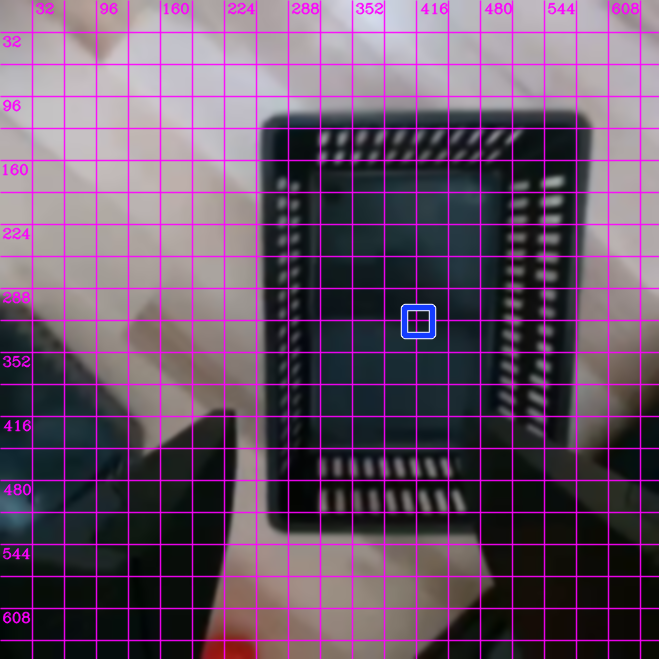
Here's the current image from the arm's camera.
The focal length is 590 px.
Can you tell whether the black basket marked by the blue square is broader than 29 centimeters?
no

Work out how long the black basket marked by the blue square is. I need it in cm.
about 16.5 centimeters

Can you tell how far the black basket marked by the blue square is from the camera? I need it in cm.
about 27.6 centimeters

